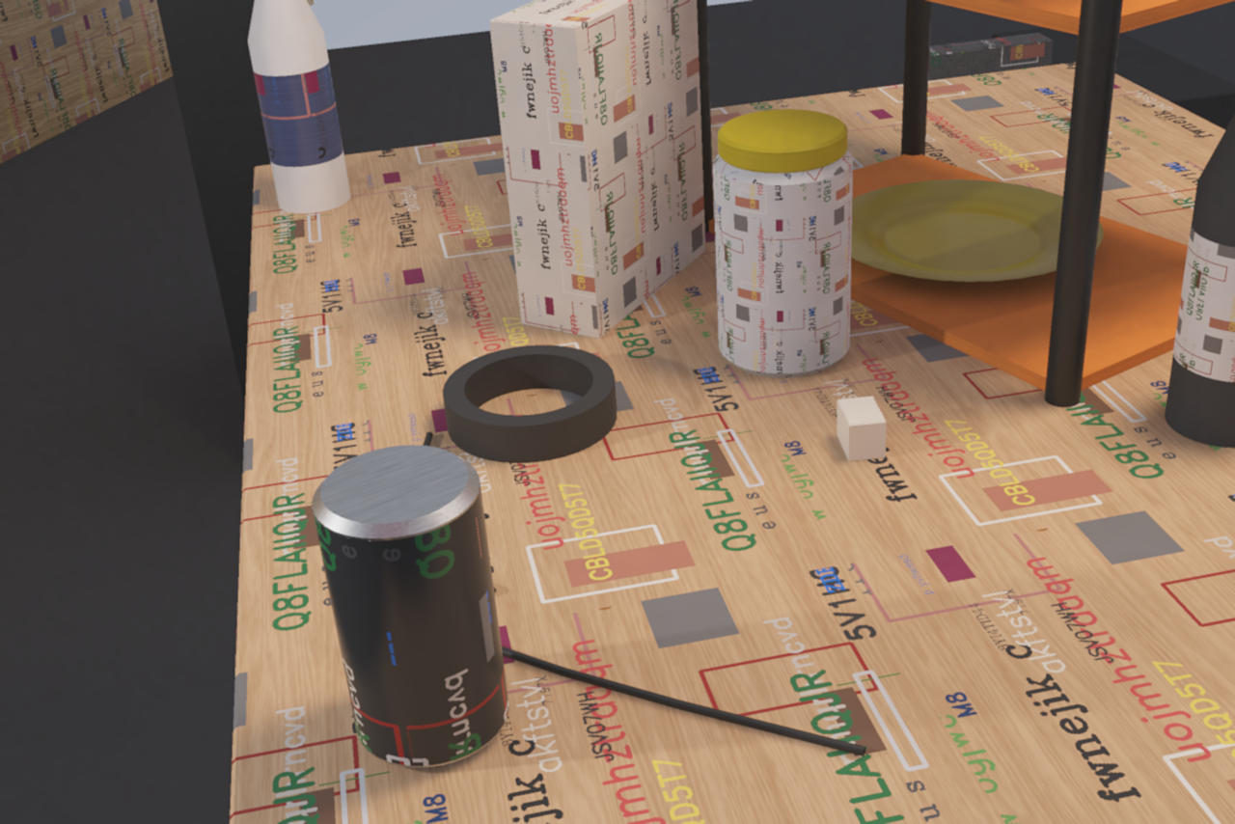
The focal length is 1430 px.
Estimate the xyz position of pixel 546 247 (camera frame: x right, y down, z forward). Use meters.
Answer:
(-0.046, -0.106, 0.924)

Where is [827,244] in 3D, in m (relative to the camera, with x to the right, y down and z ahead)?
(0.122, -0.098, 0.833)

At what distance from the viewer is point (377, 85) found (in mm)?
4735

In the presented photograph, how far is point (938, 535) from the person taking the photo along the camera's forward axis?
0.72 metres

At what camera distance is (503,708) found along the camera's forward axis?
0.61m

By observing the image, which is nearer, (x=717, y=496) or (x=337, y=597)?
(x=337, y=597)

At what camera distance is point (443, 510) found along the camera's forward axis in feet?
1.78

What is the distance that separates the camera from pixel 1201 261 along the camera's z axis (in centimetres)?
74.0

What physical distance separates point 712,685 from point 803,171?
1.053 feet

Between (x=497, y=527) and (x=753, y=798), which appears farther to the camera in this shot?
(x=497, y=527)

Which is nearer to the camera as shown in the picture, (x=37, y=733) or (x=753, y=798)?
(x=753, y=798)

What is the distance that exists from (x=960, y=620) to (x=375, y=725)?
269 mm

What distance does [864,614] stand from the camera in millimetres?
666

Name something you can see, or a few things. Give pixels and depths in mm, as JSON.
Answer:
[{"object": "plate", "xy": [958, 230], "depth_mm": 1027}, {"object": "box", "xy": [599, 154], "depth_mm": 892}]

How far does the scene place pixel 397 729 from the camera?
1.904ft

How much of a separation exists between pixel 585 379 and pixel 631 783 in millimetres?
329

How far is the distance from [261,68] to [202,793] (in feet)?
3.59

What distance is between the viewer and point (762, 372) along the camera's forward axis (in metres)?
0.87
